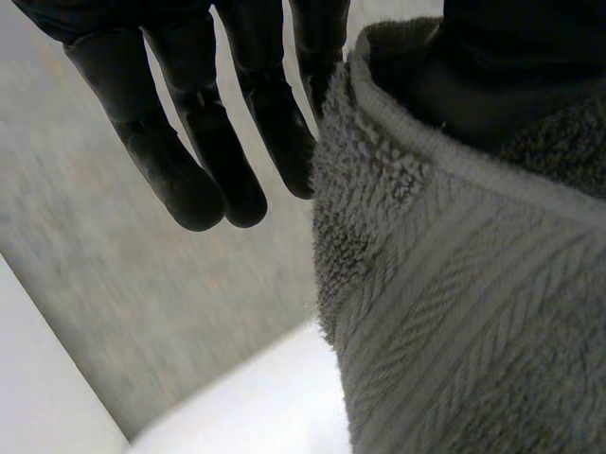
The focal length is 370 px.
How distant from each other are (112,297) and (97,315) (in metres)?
0.038

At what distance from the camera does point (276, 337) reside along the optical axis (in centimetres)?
65.6

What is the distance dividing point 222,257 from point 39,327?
297 millimetres

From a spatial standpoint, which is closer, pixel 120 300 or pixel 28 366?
pixel 28 366

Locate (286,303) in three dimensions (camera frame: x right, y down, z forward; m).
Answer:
(-0.031, 0.129, 0.659)

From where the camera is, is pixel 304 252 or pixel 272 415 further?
pixel 304 252

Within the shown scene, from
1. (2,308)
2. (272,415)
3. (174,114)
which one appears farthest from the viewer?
(174,114)

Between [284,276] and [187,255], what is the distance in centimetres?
17.1

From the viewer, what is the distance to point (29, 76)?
59.1 cm

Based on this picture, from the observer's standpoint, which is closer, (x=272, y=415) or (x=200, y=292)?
(x=272, y=415)

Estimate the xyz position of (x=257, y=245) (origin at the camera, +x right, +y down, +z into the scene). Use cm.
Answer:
(-8.2, 2.7, 65.2)

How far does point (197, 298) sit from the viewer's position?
2.084ft

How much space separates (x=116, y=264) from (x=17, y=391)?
0.215 metres

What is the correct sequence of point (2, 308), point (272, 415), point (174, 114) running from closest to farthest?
point (272, 415)
point (2, 308)
point (174, 114)

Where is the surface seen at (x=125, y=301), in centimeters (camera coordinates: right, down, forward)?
(-29.8, 11.9, 61.7)

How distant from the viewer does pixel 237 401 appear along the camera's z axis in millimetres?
526

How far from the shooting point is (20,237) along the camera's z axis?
59.1cm

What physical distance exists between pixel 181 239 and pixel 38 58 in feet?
1.210

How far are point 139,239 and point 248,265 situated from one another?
0.612 feet

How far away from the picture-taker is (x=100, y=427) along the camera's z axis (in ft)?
1.839

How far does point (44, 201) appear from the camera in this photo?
596mm

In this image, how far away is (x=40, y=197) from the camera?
0.595 meters

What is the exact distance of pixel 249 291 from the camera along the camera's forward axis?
0.649 meters
